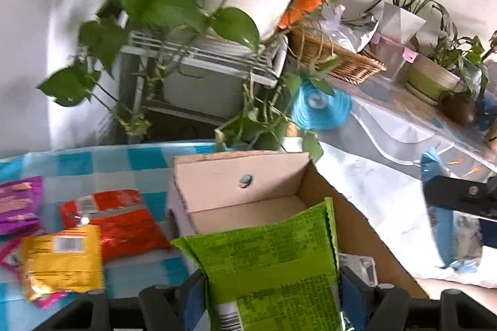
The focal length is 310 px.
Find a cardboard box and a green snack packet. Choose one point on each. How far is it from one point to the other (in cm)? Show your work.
Cardboard box: pixel (216, 192), depth ≈ 34.4 cm
Green snack packet: pixel (273, 278), depth ≈ 12.6 cm
Difference across the image ≈ 7.7 cm
Depth difference = 34.4 - 12.6 = 21.8 cm
Total distance = √(difference across the image² + depth difference²) = √(7.7² + 21.8²) = 23.1 cm
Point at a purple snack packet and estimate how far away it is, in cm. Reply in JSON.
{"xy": [24, 192], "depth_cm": 24.9}
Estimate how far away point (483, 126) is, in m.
0.693
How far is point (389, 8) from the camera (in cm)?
58.0
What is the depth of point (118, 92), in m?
0.569
